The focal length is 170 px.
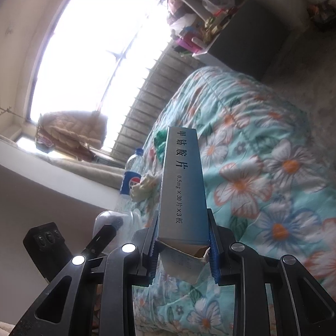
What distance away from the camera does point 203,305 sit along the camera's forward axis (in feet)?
0.527

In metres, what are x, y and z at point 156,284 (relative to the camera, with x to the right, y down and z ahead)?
(-0.027, 0.214, 0.262)

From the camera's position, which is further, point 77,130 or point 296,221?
point 77,130

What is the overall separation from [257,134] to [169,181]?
0.426ft

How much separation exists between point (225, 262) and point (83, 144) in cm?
218.7

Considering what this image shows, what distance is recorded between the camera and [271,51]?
77.7 centimetres

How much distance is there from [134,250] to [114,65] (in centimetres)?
253.6

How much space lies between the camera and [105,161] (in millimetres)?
1996

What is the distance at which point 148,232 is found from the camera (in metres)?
0.091

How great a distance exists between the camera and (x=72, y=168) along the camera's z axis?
1.515 meters

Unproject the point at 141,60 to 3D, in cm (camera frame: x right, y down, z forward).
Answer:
(-38.7, -143.7, 194.1)

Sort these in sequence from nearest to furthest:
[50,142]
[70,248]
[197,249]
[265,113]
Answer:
1. [197,249]
2. [265,113]
3. [70,248]
4. [50,142]

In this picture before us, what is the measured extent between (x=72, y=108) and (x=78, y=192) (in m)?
1.218

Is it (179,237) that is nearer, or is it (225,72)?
(179,237)

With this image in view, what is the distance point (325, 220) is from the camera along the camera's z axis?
8.7 centimetres

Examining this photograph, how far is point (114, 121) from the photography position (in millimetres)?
2420

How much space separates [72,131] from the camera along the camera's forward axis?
1861mm

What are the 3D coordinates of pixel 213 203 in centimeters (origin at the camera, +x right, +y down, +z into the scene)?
(5.8, 4.5, 20.7)

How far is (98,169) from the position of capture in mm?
1633

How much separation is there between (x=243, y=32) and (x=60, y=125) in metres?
2.126

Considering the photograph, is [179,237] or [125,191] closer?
[179,237]

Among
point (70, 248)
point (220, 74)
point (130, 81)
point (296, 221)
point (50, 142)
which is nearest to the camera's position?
point (296, 221)

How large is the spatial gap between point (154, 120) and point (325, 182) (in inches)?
97.80
